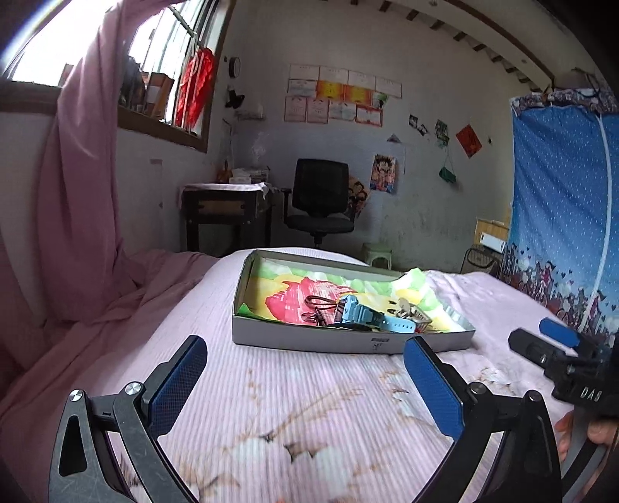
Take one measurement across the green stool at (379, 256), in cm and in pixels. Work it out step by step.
Actual size: about 24.8 cm
Edges: (362, 256), (391, 256)
Size in the image = 391 - 362 = 29 px
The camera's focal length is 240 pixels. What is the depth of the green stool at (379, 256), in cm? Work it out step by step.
Distance = focal length * actual size / size in the image = 240 * 24.8 / 29 = 205.2 cm
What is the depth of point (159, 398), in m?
0.061
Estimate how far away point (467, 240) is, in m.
2.335
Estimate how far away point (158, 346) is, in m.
0.223
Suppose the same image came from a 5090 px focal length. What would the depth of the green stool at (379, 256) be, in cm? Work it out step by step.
Distance = focal length * actual size / size in the image = 5090 * 24.8 / 29 = 4352.8 cm
